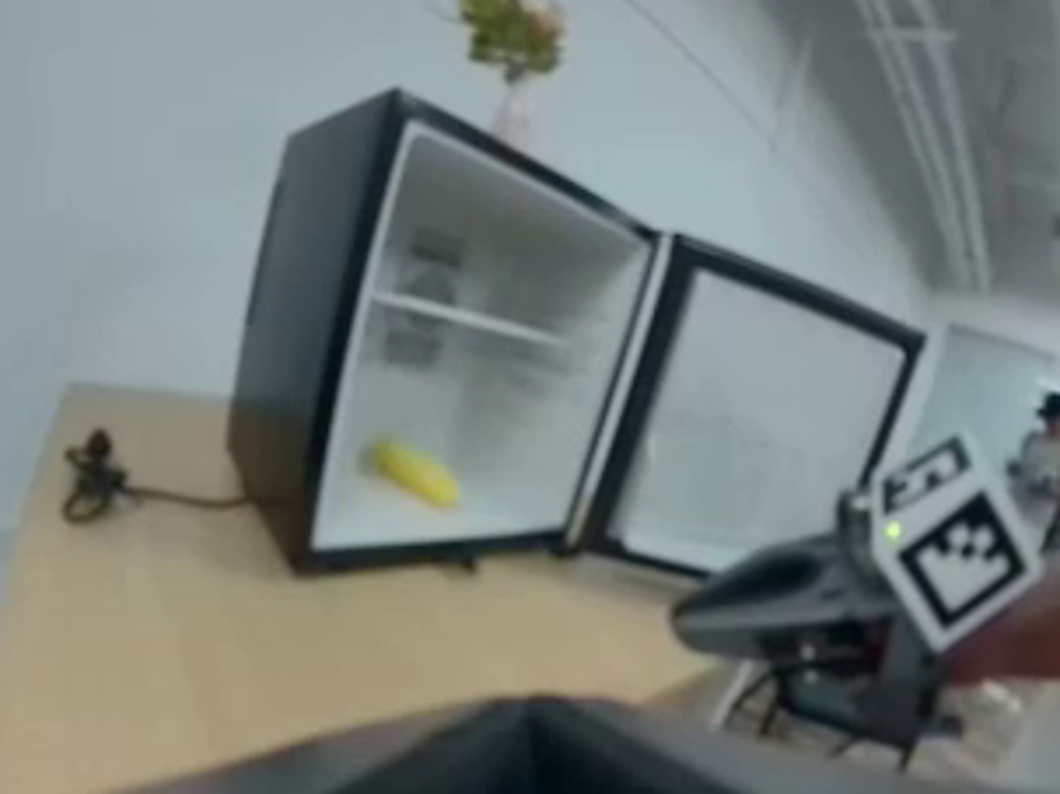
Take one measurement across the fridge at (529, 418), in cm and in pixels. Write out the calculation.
True span ≈ 47.3 cm
Edges: (467, 553), (626, 211)
Span in the image = sqrt((626 - 467)^2 + (553 - 211)^2) = 377 px
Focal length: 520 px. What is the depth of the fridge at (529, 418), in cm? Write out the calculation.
Distance from the camera = focal length * true span / span in the image = 520 * 47.3 / 377 = 65.2 cm
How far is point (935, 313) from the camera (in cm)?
462.1
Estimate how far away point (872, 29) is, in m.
1.688
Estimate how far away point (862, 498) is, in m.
0.262
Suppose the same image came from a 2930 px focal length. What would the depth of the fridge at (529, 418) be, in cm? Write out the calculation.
Distance from the camera = focal length * true span / span in the image = 2930 * 47.3 / 377 = 367.6 cm
